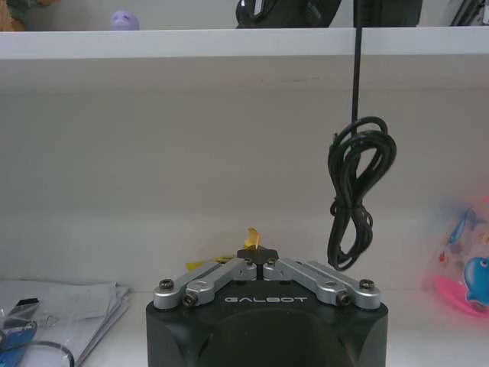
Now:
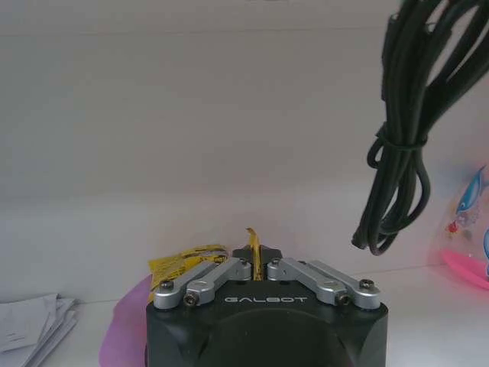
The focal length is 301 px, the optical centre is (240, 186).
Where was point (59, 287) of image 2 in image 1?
[117, 276]
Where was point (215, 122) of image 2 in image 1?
[245, 159]
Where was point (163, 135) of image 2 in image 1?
[205, 167]
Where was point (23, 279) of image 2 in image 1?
[92, 268]
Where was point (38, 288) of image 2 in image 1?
[102, 277]
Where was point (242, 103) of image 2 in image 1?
[267, 145]
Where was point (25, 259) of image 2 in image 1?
[95, 253]
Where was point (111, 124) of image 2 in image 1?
[167, 156]
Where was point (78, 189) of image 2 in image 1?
[138, 203]
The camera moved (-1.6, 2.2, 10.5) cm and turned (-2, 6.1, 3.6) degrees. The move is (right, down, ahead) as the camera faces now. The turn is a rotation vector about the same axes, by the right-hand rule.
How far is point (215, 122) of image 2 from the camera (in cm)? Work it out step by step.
Match in image 1: (245, 159)
Lens distortion: small
With the camera's turn undone = (245, 159) rotated by (2, -6.1, -3.6) degrees = (211, 149)
Disparity in y = 149 − 122 = 27 px
Pixels from centre = 149 − 186 = -37 px
Depth = (focal length × move down − pixels from centre × move ahead) / disparity = (301 × 2.2 − (-37) × 10.5) / 27 = (662.2 − (-388.5)) / 27 = 1050.7 / 27 = 38.9 cm
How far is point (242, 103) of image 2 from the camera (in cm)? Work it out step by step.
Match in image 1: (267, 145)
Lens distortion: small
With the camera's turn undone = (267, 145) rotated by (2, -6.1, -3.6) degrees = (232, 134)
Disparity in y = 134 − 103 = 31 px
Pixels from centre = 134 − 186 = -52 px
Depth = (focal length × move down − pixels from centre × move ahead) / disparity = (301 × 2.2 − (-52) × 10.5) / 31 = (662.2 − (-546)) / 31 = 1208.2 / 31 = 39.0 cm
